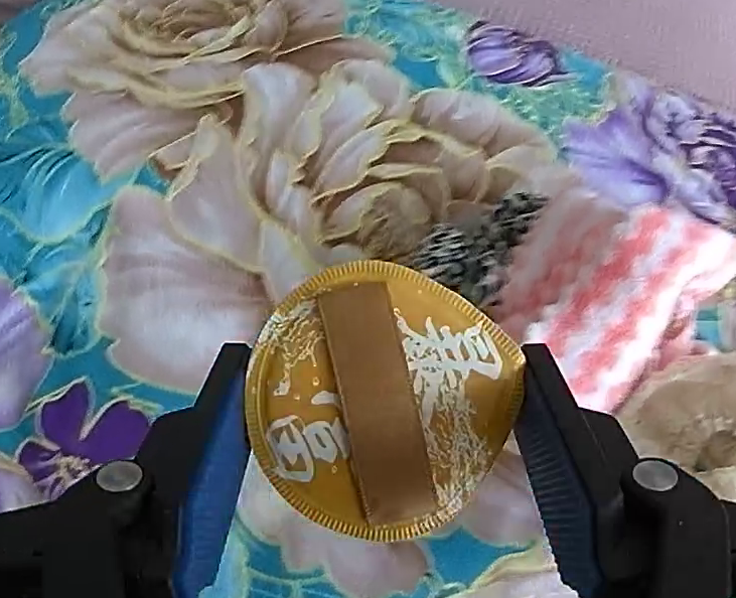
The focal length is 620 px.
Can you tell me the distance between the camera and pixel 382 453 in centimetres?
10.3

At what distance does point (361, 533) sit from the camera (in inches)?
4.15

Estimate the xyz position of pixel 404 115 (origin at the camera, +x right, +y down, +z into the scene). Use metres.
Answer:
(0.021, -0.104, 0.341)

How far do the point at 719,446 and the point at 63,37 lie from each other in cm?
44.0

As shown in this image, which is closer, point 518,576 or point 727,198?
point 518,576

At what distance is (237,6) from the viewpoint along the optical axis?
15.19 inches

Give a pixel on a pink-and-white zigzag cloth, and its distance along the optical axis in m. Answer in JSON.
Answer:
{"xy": [624, 305], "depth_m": 0.214}

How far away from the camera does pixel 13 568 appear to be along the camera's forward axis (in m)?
0.068

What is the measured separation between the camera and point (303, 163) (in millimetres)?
315

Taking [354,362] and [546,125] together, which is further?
[546,125]

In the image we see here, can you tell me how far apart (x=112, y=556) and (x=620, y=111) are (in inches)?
14.93

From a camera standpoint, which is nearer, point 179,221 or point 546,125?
point 179,221

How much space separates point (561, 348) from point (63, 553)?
0.186 metres

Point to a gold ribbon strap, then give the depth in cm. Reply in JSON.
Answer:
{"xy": [382, 402], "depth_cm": 10.4}

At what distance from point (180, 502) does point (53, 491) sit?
0.185 meters

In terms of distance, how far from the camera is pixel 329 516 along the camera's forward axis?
105mm

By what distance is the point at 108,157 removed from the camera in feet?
0.989

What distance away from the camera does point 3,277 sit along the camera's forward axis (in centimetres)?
27.2

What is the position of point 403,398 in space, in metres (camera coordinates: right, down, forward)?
(0.006, 0.017, 0.104)
